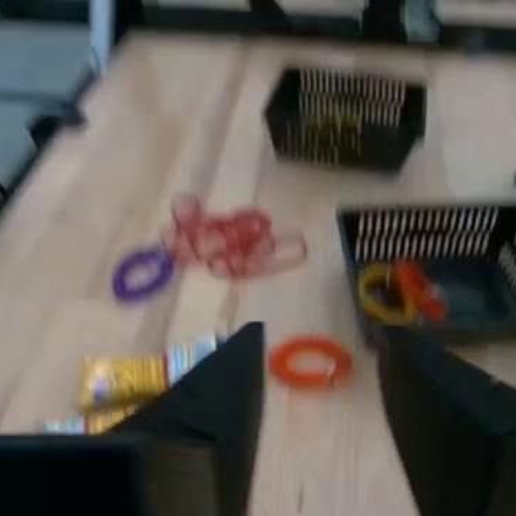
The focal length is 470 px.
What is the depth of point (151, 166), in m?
0.474
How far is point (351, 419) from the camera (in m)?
0.310
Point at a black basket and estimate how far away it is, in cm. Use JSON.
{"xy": [376, 109], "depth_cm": 51.2}
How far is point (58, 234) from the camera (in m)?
0.412
